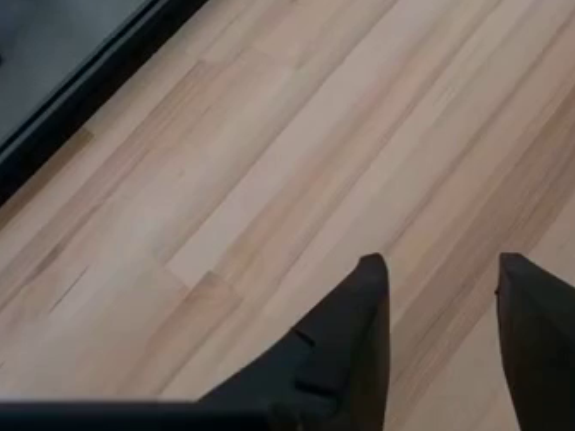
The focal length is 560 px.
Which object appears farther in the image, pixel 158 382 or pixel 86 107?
pixel 86 107

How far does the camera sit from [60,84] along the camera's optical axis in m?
0.366

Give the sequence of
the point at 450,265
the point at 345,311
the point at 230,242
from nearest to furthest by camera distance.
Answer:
the point at 345,311 → the point at 450,265 → the point at 230,242

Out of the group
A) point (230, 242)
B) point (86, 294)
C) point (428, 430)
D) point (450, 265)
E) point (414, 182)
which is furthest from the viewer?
point (86, 294)

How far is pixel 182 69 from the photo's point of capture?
35.5cm

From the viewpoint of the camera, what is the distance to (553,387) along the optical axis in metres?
0.072

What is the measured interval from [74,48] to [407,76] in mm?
2054

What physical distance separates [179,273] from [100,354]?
5.0cm

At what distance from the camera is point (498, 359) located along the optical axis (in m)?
0.195

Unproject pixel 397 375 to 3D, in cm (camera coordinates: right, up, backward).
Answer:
(4.2, -6.0, -20.9)

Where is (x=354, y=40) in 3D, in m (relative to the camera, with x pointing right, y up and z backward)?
(0.038, 0.098, -0.304)

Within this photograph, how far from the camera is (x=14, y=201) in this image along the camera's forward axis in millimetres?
360

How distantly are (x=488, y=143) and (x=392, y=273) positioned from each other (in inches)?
2.87

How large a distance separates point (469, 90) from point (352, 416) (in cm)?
22.0

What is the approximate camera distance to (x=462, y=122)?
0.248m

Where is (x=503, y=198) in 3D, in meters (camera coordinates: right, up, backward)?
(0.091, 0.007, -0.222)

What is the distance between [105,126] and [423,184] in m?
0.210

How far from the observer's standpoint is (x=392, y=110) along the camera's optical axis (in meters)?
0.270

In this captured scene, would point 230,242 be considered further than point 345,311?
Yes

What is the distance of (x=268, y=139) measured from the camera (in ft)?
0.971

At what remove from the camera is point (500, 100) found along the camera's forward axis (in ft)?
0.802

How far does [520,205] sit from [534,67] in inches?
2.91

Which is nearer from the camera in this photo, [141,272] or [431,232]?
[431,232]
